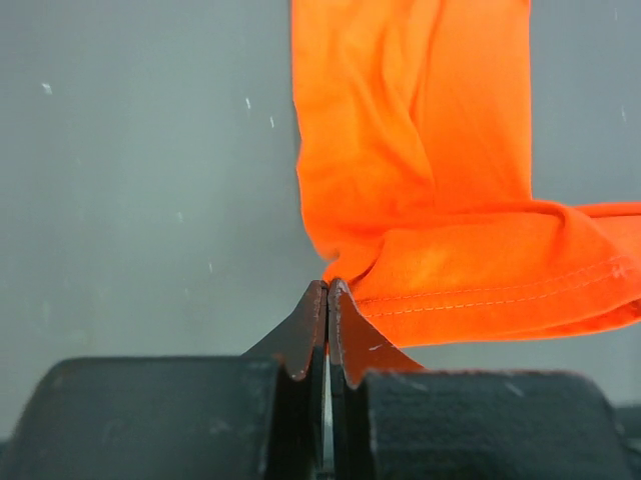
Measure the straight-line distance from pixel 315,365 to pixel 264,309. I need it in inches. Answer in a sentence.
From pixel 315,365 to pixel 264,309 it is 8.0 inches.
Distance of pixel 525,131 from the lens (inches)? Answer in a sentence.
The camera sees pixel 525,131 at a depth of 11.9 inches.
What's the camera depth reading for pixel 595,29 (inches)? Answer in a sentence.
The distance from the camera to pixel 595,29 is 12.8 inches.
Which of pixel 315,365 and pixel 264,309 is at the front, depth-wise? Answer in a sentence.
Comparing pixel 315,365 with pixel 264,309, the nearer to the camera is pixel 315,365.
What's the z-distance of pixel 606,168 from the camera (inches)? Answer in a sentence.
Measured from the camera, pixel 606,168 is 12.7 inches away.
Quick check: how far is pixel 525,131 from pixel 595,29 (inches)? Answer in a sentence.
In the real scene, pixel 525,131 and pixel 595,29 are separated by 4.7 inches, point to point.
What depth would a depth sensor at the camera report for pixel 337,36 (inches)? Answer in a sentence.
The camera is separated from pixel 337,36 by 10.9 inches.
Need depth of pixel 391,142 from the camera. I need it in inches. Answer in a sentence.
The camera sees pixel 391,142 at a depth of 10.8 inches.
